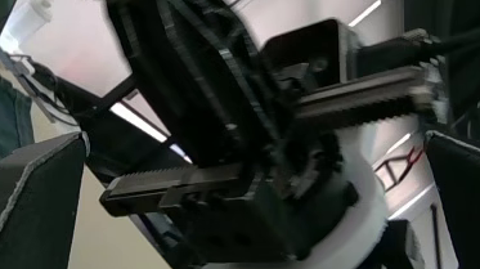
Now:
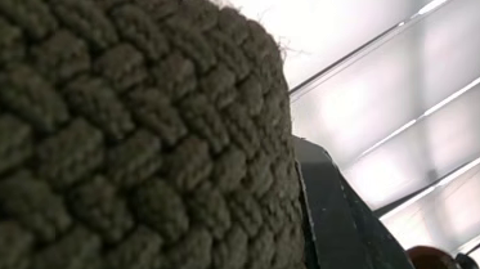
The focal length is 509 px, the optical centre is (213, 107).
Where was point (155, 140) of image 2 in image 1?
out of view
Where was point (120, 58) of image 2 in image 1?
out of view
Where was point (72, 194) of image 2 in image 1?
moved
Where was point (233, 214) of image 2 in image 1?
moved
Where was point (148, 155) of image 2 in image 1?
out of view
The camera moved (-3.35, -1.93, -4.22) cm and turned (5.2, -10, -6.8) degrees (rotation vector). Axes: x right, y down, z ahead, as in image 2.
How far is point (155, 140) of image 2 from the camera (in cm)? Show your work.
Same point in image 1: out of view, so can't triangulate
Depth by eye ≈ 5.6 cm
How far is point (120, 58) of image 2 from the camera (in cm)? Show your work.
Same point in image 1: out of view, so can't triangulate
Depth by eye ≈ 5.6 cm
